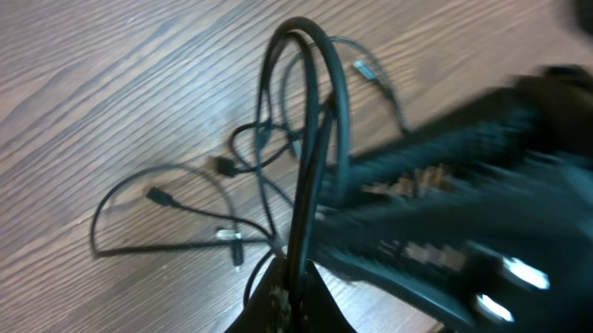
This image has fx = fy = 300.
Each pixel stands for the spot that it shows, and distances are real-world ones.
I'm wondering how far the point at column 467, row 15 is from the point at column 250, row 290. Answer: 43.6 centimetres
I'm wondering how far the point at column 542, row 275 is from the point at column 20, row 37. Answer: 37.3 centimetres
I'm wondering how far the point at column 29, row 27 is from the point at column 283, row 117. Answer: 23.5 centimetres
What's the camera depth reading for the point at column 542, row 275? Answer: 6.9 centimetres
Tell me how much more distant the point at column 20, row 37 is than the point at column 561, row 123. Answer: 17.3 centimetres
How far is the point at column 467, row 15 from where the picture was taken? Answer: 39.0 centimetres
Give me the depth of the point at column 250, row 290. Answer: 32.7 centimetres
